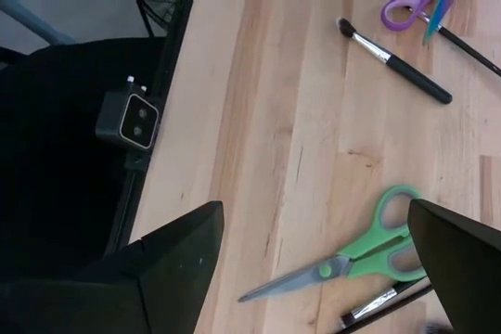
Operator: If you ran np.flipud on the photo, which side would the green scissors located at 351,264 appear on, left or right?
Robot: Right
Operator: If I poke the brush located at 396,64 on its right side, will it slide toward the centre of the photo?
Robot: Yes
